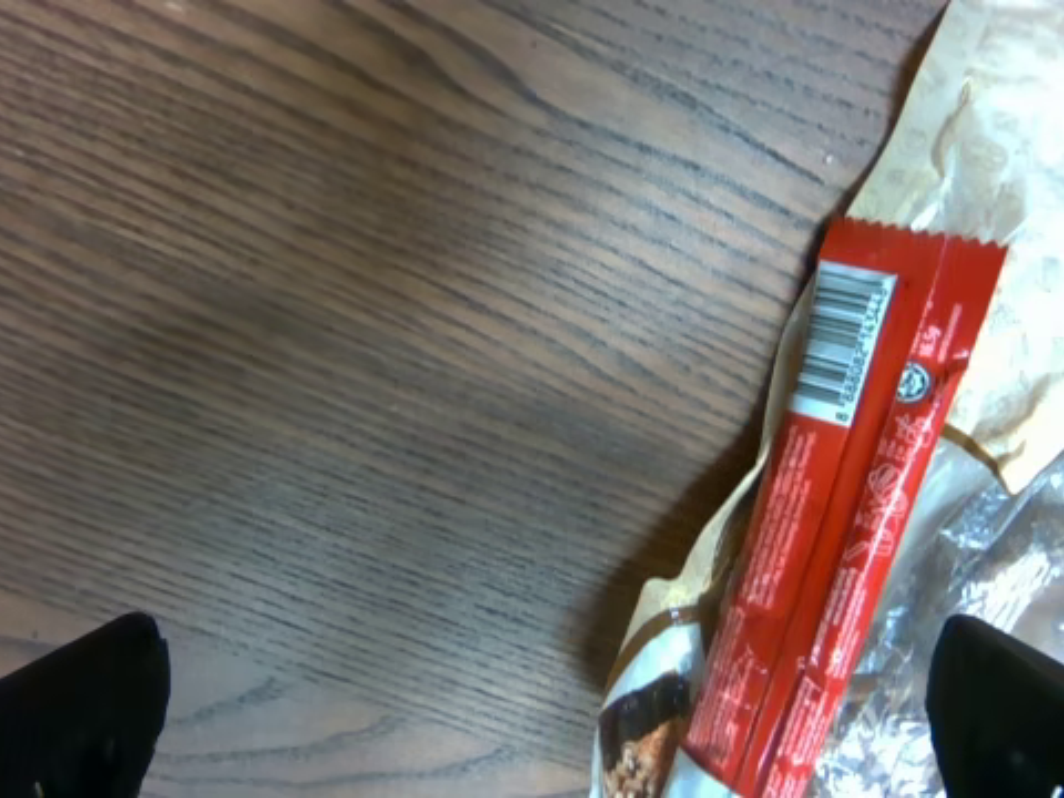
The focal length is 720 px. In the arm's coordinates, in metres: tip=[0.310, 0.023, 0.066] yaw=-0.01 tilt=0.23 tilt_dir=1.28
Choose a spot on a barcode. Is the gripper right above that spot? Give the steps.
Barcode: at (850, 289)
Where the gripper would land: (514, 470)
Gap right in the image ≈ 0.069 m
Gap up in the image ≈ 0.044 m
Image right, in the arm's axes = (cos(yaw), sin(yaw)) = (cos(-0.01), sin(-0.01)) = (1.000, -0.010)
Image up, in the arm's axes = (-sin(yaw), cos(yaw)) = (0.010, 1.000)
Move = gap right * image right + gap up * image up = 0.069 * (1.000, -0.010) + 0.044 * (0.010, 1.000) = (0.069, 0.043) m
Target = tip + move = (0.310, 0.023) + (0.069, 0.043) = (0.379, 0.066) m
Length of the move = sqrt(0.069^2 + 0.043^2) = 0.081 m
Lined up (within 0.02 m)? 0.081 >= 0.02, so no
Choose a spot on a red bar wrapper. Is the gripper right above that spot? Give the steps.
Red bar wrapper: at (903, 284)
Where the gripper would land: (514, 470)
Gap right in the image ≈ 0.078 m
Gap up in the image ≈ 0.046 m
Image right, in the arm's axes = (cos(yaw), sin(yaw)) = (cos(-0.01), sin(-0.01)) = (1.000, -0.010)
Image up, in the arm's axes = (-sin(yaw), cos(yaw)) = (0.010, 1.000)
Move = gap right * image right + gap up * image up = 0.078 * (1.000, -0.010) + 0.046 * (0.010, 1.000) = (0.078, 0.045) m
Target = tip + move = (0.310, 0.023) + (0.078, 0.045) = (0.388, 0.068) m
Length of the move = sqrt(0.078^2 + 0.045^2) = 0.090 m
Lined up (within 0.02 m)? 0.090 >= 0.02, so no
